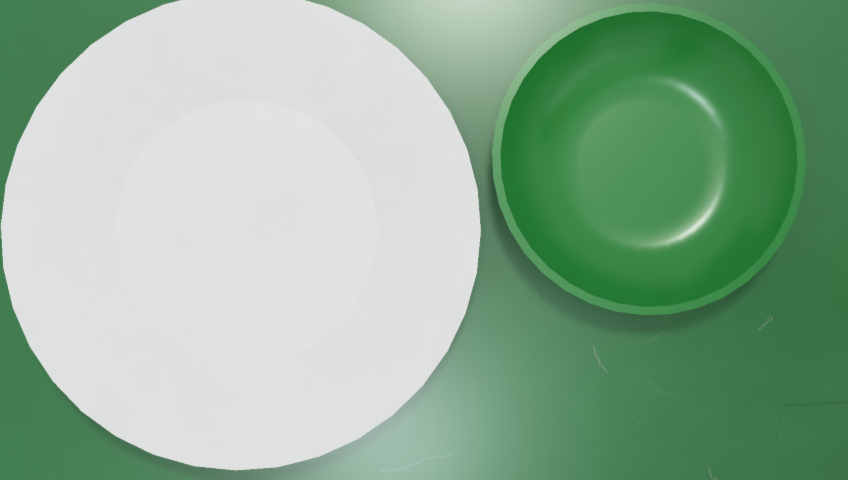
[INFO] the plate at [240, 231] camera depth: 0.502 m
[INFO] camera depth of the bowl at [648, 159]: 0.503 m
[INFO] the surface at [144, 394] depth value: 0.490 m
